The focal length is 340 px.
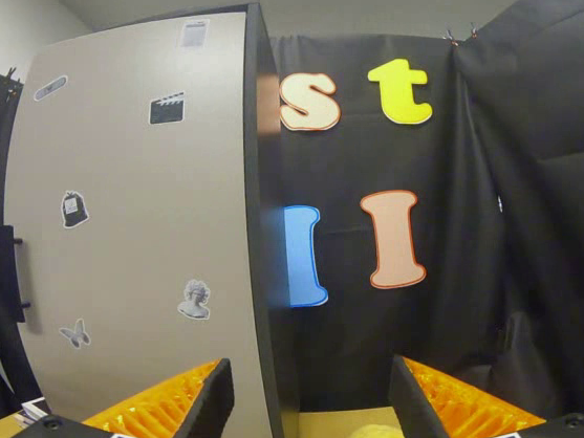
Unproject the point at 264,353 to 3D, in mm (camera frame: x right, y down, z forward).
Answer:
(-33, 172, 353)

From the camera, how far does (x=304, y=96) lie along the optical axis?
94.9cm

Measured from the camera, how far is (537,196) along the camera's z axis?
64.9 centimetres

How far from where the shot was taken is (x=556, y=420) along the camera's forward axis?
0.195ft

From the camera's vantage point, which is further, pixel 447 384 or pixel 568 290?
pixel 568 290

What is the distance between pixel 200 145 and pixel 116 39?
24.3 cm

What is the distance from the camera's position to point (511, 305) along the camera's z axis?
0.769 metres

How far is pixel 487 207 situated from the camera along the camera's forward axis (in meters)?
0.825

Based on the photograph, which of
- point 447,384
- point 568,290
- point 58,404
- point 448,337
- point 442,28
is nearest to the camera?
point 447,384

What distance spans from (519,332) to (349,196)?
655 millimetres

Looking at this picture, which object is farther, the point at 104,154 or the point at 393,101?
the point at 393,101

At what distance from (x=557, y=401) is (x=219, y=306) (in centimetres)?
85.2

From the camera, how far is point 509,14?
639 millimetres

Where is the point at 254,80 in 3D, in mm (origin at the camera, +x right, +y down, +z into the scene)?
(-47, -189, 373)

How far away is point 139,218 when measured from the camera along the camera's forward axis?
1.180 feet

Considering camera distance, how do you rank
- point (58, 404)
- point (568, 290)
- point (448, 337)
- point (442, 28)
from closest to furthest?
1. point (58, 404)
2. point (568, 290)
3. point (448, 337)
4. point (442, 28)

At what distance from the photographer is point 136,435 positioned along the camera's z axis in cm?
7.8

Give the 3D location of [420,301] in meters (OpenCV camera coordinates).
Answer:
(0.354, 0.258, 0.856)

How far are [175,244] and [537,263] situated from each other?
788 millimetres

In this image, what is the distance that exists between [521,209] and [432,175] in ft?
0.925

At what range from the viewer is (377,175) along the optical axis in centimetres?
90.6

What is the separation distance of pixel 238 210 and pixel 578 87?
74.7cm

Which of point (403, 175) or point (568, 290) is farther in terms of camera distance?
point (403, 175)
